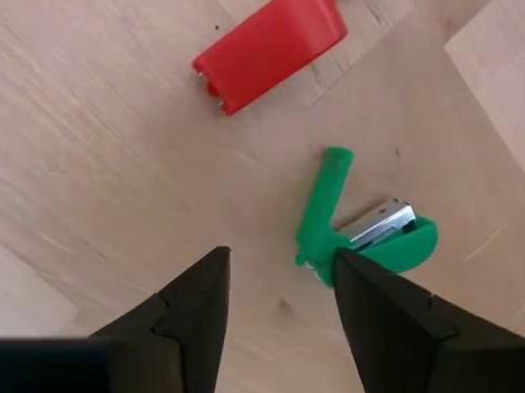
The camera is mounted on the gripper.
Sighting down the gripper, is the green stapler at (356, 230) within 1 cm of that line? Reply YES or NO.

NO.

